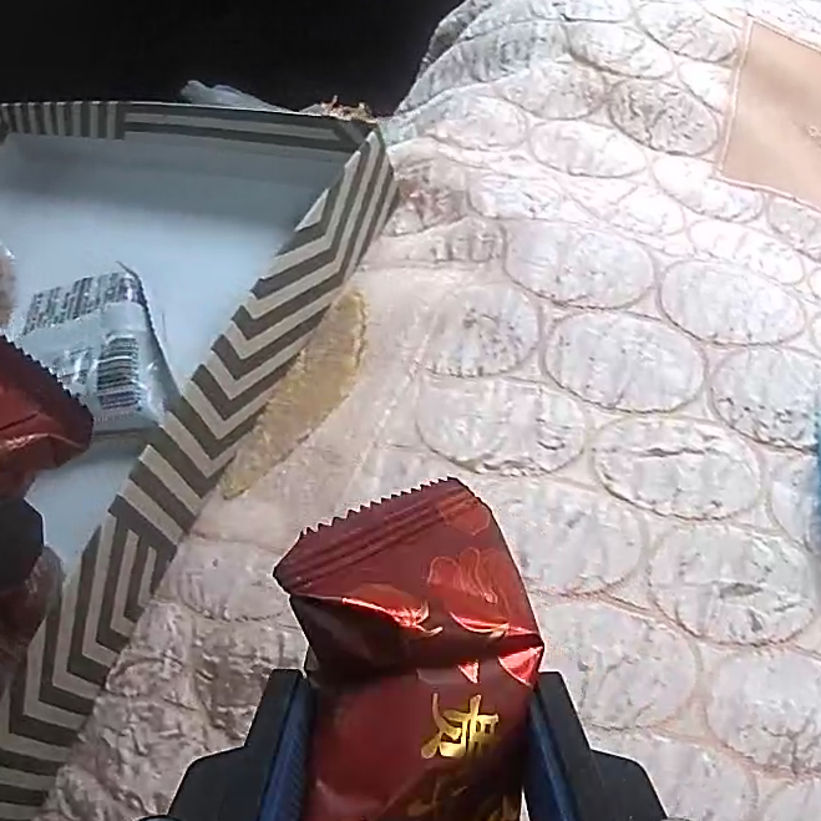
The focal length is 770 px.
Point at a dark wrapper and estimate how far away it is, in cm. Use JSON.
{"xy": [410, 602], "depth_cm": 11.5}
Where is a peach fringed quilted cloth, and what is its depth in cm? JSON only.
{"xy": [735, 130], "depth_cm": 25.7}
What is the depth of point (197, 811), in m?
0.084
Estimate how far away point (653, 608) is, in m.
0.174
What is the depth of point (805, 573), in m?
0.171
